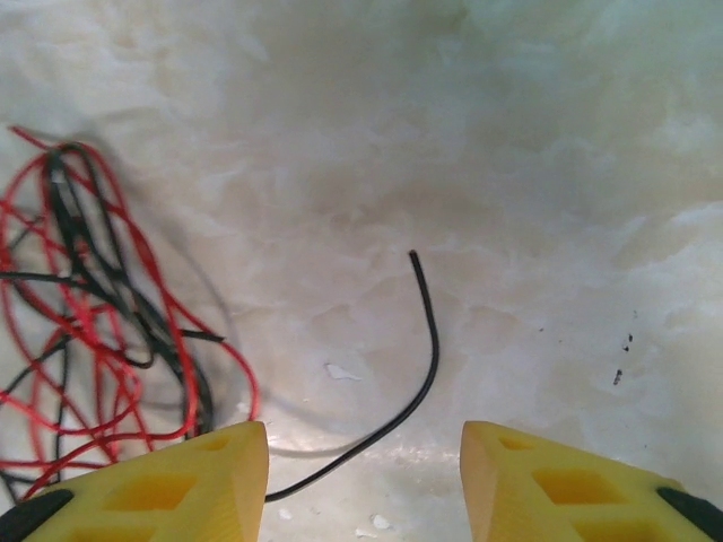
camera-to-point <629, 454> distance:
17 centimetres
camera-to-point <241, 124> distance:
20 centimetres
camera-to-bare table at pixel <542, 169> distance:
17 centimetres
